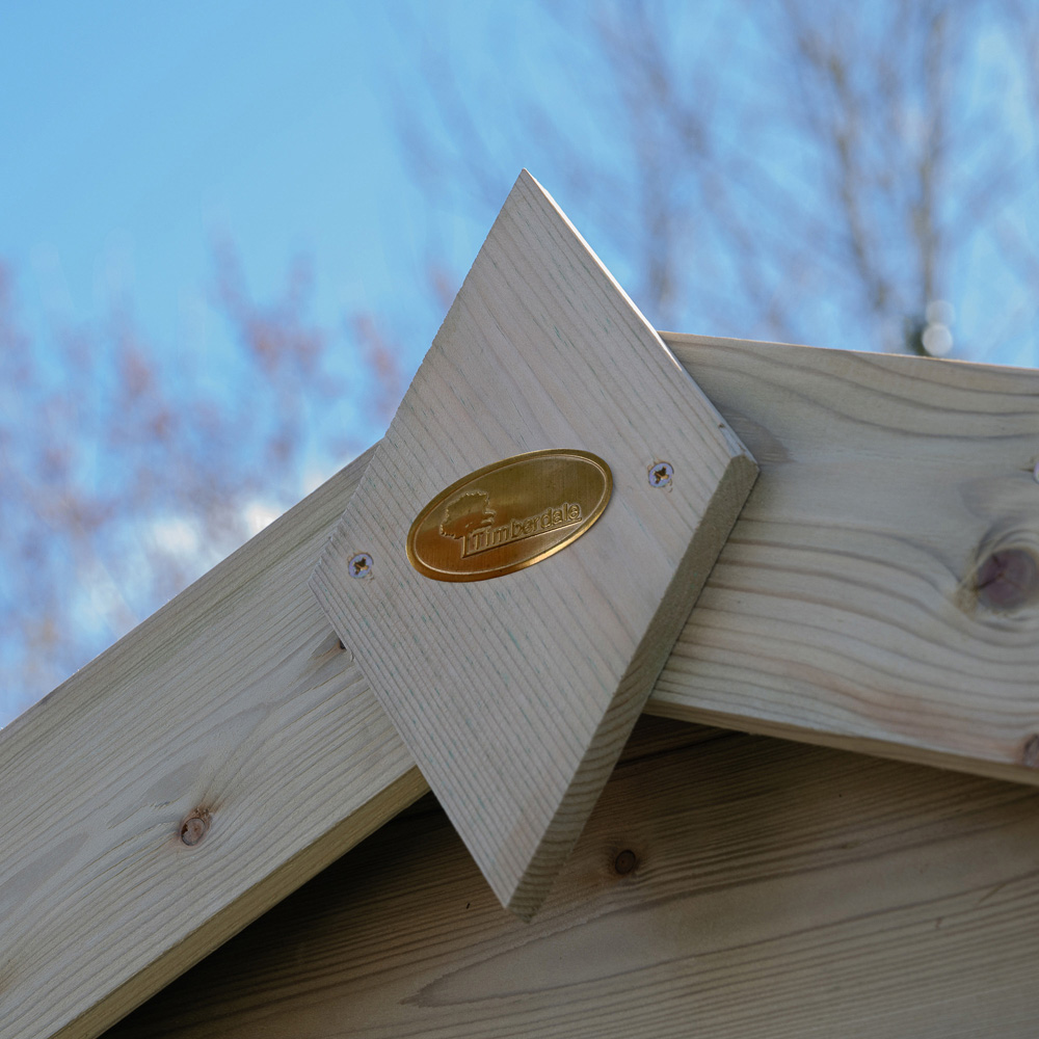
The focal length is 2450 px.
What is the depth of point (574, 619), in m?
0.636
